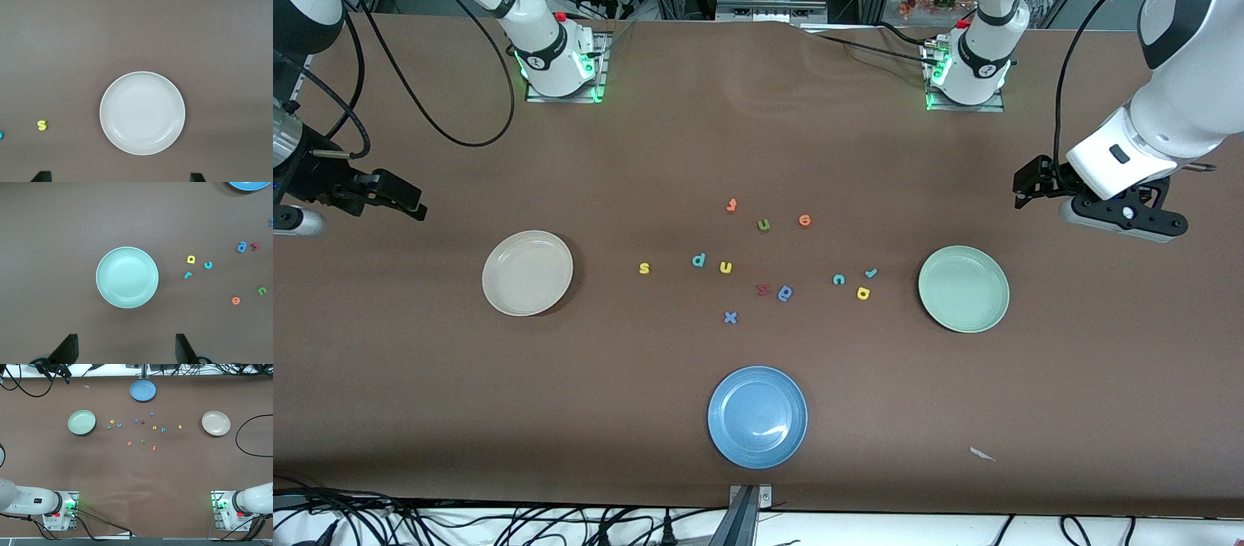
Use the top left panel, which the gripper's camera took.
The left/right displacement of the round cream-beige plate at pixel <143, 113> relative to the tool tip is 26 mm right.
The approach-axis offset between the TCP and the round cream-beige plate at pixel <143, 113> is 395 mm.
